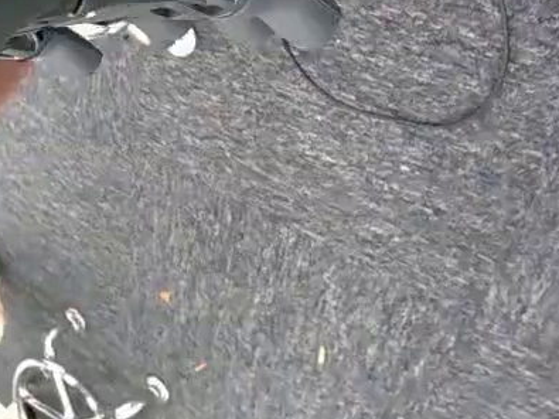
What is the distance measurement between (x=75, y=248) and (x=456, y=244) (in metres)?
0.698

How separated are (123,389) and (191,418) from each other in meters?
0.176

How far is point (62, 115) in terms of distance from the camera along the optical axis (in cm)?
100.1

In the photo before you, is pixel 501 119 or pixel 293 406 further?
pixel 293 406

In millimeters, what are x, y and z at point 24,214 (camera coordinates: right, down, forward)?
(-515, 11, 1179)

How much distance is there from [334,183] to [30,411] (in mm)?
1016

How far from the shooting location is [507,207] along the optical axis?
67.6 centimetres

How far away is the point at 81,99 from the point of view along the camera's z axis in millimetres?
965

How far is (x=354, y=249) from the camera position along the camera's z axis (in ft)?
2.592

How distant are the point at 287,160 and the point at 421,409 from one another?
1.161 ft

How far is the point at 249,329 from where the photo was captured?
3.085 feet

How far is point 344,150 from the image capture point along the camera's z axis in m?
0.749

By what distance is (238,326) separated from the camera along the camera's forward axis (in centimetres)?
95.0

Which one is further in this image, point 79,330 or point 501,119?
point 79,330

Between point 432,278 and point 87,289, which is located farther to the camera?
point 87,289

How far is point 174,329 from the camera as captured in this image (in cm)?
104.1

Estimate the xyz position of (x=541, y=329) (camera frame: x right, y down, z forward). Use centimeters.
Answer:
(26.6, 12.4, 70.3)

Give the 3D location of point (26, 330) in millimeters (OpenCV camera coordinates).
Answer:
(-580, 281, 1341)

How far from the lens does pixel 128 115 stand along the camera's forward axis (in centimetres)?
92.0

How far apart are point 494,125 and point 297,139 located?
22.5 cm

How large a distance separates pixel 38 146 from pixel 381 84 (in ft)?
2.169
